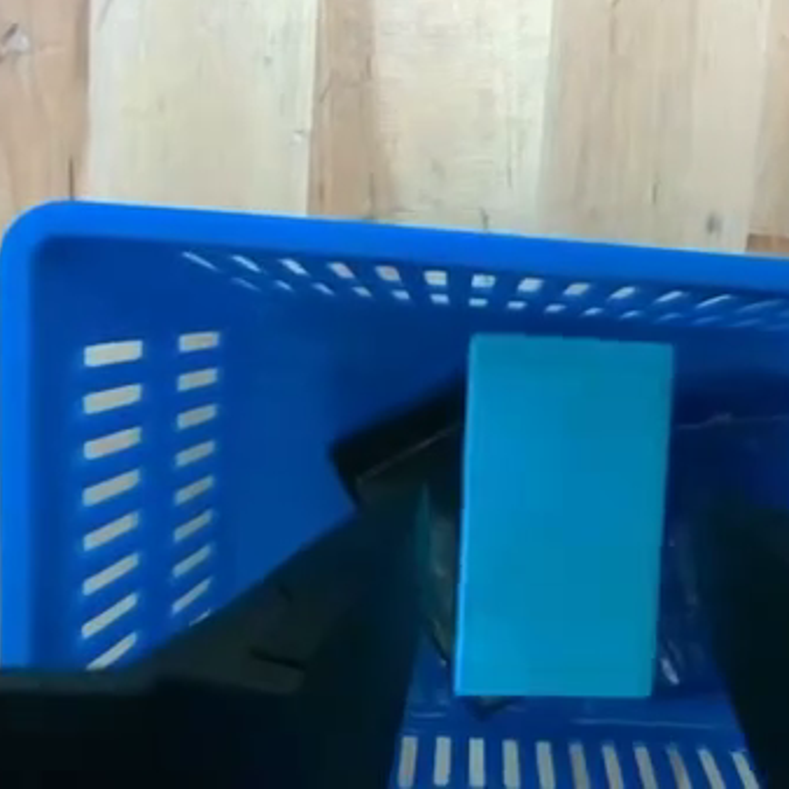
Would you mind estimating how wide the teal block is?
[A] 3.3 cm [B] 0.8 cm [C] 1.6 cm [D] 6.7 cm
[A] 3.3 cm
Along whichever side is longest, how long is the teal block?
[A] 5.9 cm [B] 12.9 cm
[A] 5.9 cm
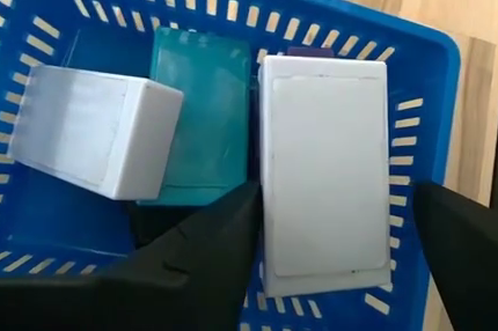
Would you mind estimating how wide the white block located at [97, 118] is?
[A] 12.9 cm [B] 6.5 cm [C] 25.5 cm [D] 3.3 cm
[D] 3.3 cm
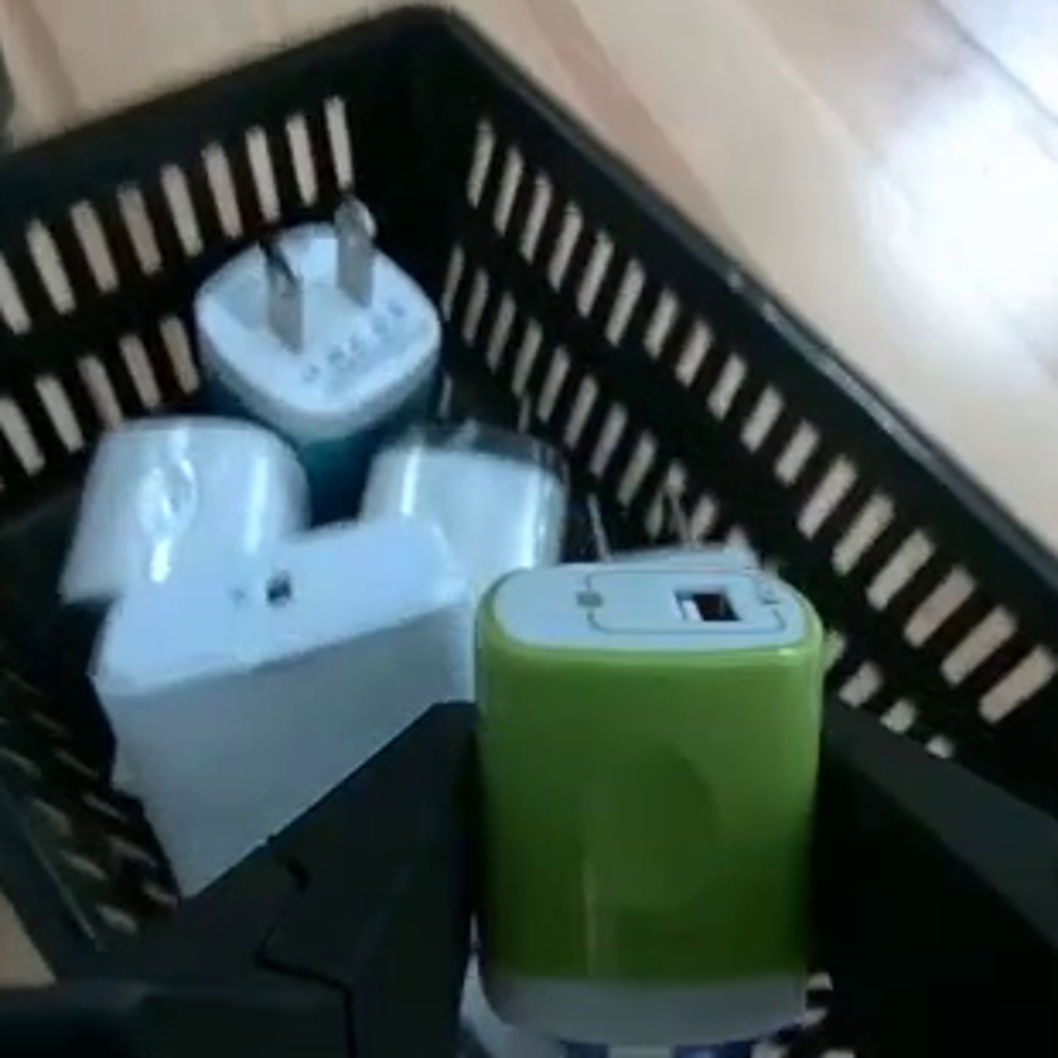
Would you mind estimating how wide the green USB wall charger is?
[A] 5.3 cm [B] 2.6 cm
[B] 2.6 cm
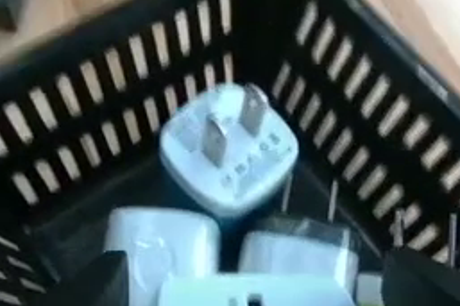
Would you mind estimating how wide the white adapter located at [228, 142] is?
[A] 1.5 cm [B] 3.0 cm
[B] 3.0 cm
